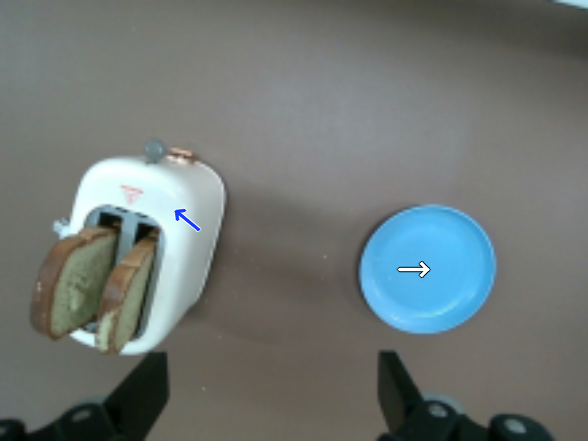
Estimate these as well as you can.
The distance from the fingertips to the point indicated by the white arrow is 43.1 cm.
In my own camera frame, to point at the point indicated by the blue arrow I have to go up.
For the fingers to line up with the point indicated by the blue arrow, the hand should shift 11.6 cm left.
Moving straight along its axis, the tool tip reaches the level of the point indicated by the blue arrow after 21.2 cm.
